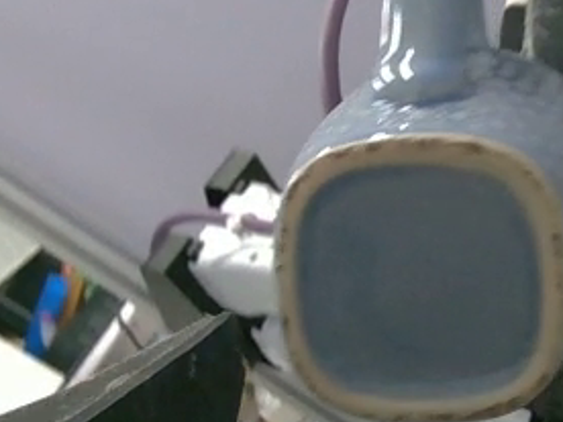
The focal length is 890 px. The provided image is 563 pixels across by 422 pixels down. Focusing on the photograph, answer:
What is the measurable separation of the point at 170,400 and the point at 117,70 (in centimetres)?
66.8

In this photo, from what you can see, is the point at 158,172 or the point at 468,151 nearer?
the point at 468,151

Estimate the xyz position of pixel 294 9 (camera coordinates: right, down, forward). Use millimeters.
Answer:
(13, -160, 725)

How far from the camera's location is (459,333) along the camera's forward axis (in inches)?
4.95

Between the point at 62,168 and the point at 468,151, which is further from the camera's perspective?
the point at 62,168

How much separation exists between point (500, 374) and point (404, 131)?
0.125ft

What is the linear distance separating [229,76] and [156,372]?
64.5 centimetres

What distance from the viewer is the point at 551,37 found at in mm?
252

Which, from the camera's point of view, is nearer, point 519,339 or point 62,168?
point 519,339

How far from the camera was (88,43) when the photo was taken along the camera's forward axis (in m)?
0.769

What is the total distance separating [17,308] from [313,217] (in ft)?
13.523

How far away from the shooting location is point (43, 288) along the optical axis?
4.097 meters

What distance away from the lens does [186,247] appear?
508 mm

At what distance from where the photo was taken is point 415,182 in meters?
0.121

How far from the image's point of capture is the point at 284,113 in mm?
757

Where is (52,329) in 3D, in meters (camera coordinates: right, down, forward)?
(-0.933, 0.504, 4.103)

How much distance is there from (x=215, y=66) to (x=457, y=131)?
646mm

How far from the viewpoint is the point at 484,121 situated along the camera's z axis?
0.124 m

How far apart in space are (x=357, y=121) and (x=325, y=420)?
68.8 cm

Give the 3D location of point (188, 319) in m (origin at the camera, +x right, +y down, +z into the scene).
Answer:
(-0.049, 0.061, 0.528)

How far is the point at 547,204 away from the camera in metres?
0.117
